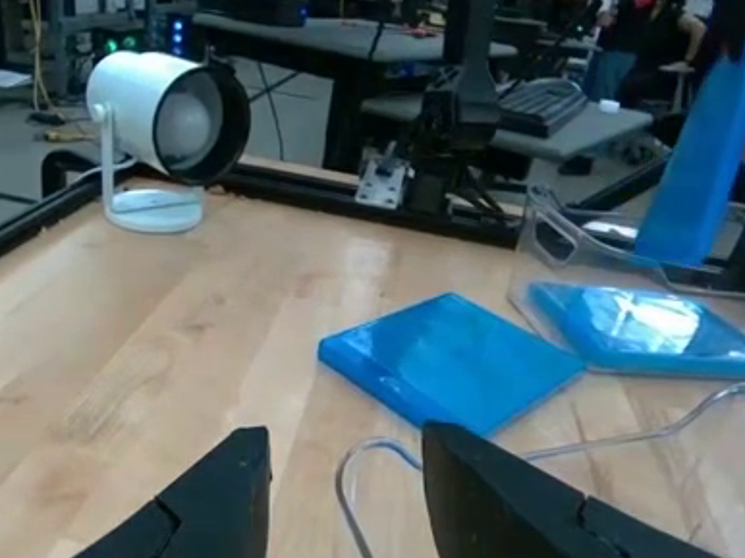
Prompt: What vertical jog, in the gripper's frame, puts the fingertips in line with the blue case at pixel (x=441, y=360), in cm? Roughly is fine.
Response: down 13

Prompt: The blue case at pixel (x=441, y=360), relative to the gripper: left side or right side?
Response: right

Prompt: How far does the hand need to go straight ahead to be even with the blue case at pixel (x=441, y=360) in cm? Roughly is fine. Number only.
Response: 34

